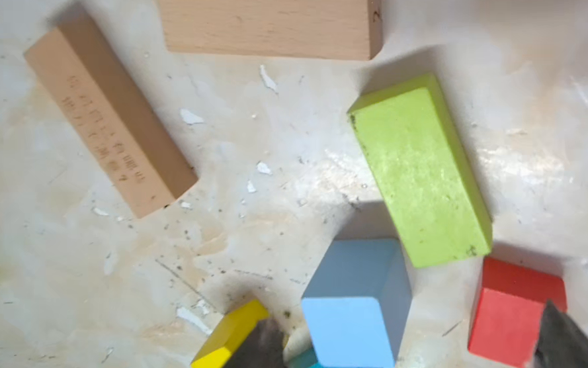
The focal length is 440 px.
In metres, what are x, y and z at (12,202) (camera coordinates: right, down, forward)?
(-0.135, 0.004, 0.276)

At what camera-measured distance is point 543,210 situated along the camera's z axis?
14.8 centimetres

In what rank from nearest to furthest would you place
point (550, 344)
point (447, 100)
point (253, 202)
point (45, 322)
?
point (550, 344) → point (447, 100) → point (253, 202) → point (45, 322)

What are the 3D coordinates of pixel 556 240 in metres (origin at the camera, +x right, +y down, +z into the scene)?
(0.095, 0.021, 0.151)

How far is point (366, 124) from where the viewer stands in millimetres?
147

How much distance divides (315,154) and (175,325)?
13.0cm

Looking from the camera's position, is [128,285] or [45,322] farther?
[45,322]

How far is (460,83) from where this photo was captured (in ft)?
0.46

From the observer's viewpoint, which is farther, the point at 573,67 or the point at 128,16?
the point at 128,16

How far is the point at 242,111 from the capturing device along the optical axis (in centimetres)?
18.7

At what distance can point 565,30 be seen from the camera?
0.12 meters

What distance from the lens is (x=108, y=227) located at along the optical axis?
25.3cm

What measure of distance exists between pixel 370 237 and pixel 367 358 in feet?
0.13

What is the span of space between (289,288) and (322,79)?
0.10 metres

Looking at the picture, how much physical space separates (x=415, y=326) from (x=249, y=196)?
0.290ft

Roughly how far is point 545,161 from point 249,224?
0.13 meters

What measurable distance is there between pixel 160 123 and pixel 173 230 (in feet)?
0.17

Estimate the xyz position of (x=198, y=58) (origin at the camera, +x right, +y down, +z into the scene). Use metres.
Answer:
(-0.036, -0.047, 0.185)

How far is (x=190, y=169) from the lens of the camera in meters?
0.21

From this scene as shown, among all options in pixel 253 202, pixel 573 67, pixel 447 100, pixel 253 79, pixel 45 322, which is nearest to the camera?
pixel 573 67

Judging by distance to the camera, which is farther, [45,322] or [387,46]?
[45,322]

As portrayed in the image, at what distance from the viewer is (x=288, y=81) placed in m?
0.17

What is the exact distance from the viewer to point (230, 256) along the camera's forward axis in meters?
0.23
